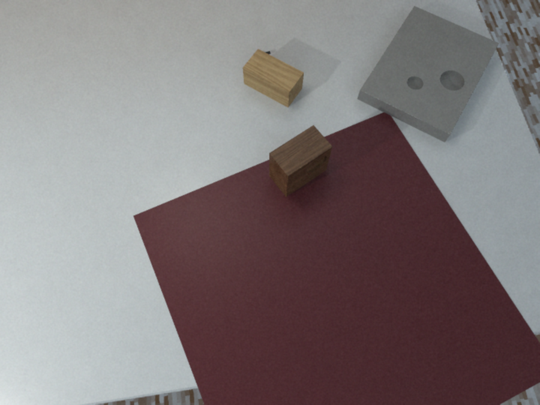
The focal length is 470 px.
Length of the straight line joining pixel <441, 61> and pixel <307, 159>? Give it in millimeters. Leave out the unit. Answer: 286
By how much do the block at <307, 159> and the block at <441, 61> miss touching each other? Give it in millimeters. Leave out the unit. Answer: 114
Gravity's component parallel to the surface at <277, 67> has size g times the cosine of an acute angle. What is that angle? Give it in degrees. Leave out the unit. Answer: 90
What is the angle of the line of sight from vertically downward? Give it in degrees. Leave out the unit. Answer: 22
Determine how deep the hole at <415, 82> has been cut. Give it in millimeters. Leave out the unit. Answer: 7
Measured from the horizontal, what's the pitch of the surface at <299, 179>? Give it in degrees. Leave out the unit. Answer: 90
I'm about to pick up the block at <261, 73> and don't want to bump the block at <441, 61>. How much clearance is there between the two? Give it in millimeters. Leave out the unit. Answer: 84
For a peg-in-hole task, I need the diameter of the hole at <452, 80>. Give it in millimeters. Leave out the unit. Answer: 36
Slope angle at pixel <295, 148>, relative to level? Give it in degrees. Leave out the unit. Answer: 0
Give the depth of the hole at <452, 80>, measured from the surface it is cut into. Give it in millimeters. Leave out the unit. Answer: 10
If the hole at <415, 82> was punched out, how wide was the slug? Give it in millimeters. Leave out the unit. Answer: 24
